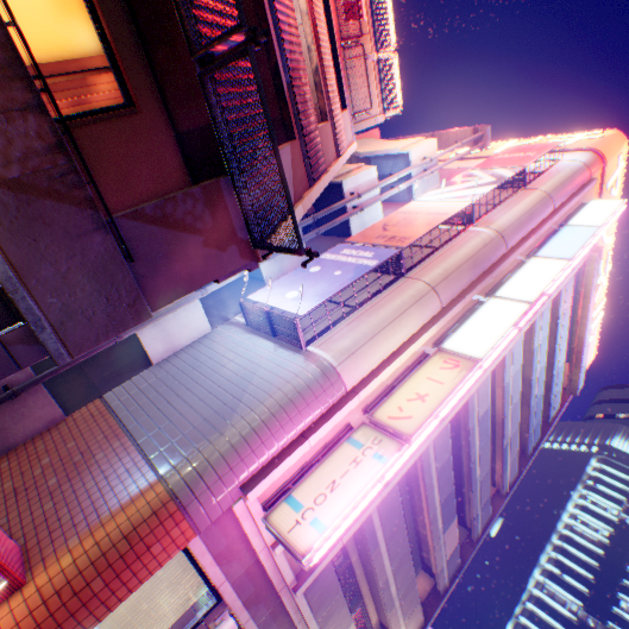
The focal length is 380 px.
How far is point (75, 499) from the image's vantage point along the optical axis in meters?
7.35

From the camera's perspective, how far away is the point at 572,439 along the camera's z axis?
65444 mm

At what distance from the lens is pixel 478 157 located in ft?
78.9

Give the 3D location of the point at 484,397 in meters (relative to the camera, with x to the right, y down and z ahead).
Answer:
(6.95, 3.42, 15.76)

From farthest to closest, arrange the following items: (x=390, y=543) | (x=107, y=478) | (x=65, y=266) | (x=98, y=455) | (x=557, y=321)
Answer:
(x=557, y=321)
(x=390, y=543)
(x=98, y=455)
(x=107, y=478)
(x=65, y=266)

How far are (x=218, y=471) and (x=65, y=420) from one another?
509cm

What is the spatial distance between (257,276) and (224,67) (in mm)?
10826

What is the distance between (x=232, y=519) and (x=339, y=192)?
12800 mm

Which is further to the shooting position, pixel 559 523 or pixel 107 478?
pixel 559 523

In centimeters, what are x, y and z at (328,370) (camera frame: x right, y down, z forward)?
(34, 139, 947)

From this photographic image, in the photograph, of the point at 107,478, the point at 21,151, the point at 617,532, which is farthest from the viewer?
the point at 617,532

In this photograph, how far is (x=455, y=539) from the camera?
17244 mm

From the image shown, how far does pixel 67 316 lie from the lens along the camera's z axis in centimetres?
434

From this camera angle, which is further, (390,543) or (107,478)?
(390,543)

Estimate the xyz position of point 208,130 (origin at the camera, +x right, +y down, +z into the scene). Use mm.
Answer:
(-1490, -2582, 5330)

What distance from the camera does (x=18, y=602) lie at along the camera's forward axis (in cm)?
587

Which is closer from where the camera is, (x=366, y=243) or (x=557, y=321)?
(x=366, y=243)

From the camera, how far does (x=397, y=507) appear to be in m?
12.6

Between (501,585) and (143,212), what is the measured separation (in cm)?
6349

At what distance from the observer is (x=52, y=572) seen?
6172 mm

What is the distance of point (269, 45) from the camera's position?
301 inches

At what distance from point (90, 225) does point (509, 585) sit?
64.0m

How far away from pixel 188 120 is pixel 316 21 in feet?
25.4
